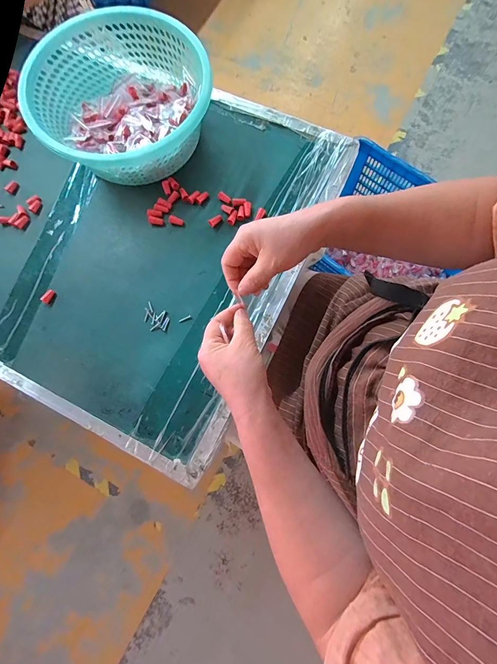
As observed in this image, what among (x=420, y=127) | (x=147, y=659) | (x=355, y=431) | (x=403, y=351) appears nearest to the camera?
(x=403, y=351)

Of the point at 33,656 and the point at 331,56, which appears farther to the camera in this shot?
the point at 331,56

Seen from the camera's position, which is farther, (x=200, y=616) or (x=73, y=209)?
(x=200, y=616)

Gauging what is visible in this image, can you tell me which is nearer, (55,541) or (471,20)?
(55,541)

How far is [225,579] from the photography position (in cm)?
108.4

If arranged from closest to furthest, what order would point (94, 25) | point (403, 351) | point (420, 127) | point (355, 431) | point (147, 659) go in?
point (403, 351) < point (355, 431) < point (94, 25) < point (147, 659) < point (420, 127)

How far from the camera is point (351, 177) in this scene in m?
1.131

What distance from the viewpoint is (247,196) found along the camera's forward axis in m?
0.502

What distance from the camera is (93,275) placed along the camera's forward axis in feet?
1.679

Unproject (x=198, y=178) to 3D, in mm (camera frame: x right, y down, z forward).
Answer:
(-85, -260, 513)

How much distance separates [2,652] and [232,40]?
2655mm

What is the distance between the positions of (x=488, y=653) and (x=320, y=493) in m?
0.172

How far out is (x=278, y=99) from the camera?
144.0 cm

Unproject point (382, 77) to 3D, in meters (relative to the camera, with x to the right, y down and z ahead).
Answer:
(0.643, -1.221, 1.433)

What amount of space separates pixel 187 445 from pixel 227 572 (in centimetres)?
93.6

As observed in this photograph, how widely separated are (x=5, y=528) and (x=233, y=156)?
150.4cm

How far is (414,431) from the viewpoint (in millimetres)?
187

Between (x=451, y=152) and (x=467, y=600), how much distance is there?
1.731 m

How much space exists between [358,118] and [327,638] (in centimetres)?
174.4

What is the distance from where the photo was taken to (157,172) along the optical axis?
0.487 m

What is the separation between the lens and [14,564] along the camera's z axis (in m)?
1.146

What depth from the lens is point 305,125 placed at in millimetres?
516

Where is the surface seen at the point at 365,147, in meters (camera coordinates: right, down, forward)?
(0.377, -0.597, 0.974)
